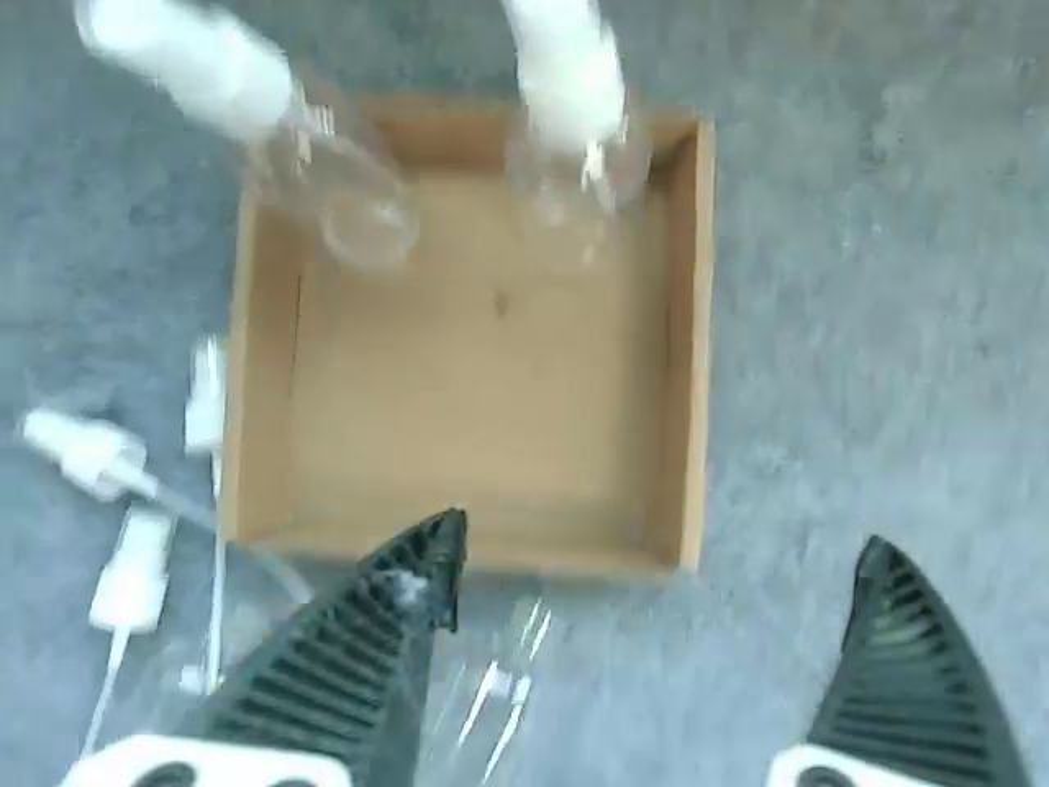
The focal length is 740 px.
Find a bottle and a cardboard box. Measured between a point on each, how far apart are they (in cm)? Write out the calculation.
Bottle: at (318, 163), depth ≈ 20.5 cm
Cardboard box: at (494, 386), depth ≈ 27.5 cm
Gap across the image ≈ 7.5 cm
Depth gap = 27.5 − 20.5 = 7.0 cm
Distance = √(gap across the image² + depth gap²) = √(7.5² + 7.0²) = 10.3 cm
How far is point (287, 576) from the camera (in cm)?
27.6
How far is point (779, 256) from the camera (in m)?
0.274
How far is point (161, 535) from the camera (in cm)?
26.7
